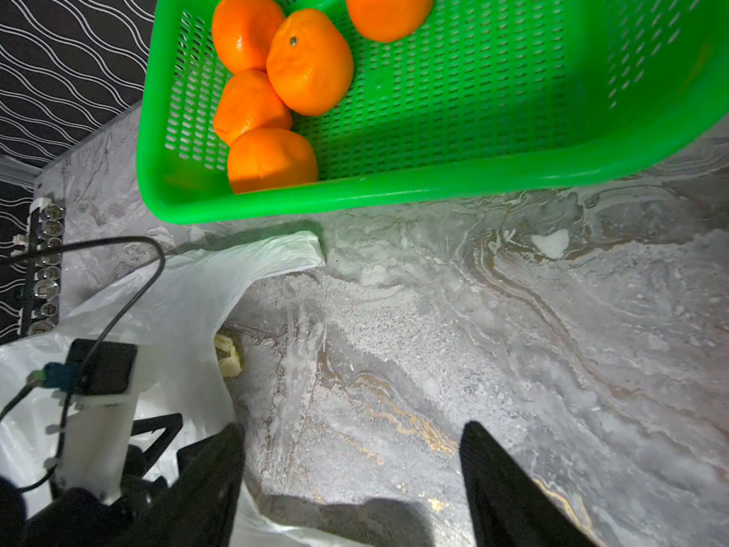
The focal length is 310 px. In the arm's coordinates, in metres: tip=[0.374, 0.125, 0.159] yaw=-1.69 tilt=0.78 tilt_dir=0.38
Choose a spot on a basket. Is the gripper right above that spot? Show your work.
Basket: pixel (527, 94)
Where the gripper would land: (441, 380)
Offset right in the image ≈ 0.073 m
Offset up in the image ≈ 0.195 m
Image right, in the arm's axes = (cos(yaw), sin(yaw)) = (cos(-1.69), sin(-1.69)) = (-0.119, -0.993)
Image up, in the arm's axes = (-sin(yaw), cos(yaw)) = (0.993, -0.119)
Move = offset right × image right + offset up × image up = 0.073 × (-0.119, -0.993) + 0.195 × (0.993, -0.119) = (0.185, -0.096) m
New position = tip + move = (0.374, 0.125) + (0.185, -0.096) = (0.559, 0.029) m
Length of the move = √(0.185² + (-0.096)²) = 0.208 m
Lined up (within 0.02 m)? 0.208 ≥ 0.02, so no
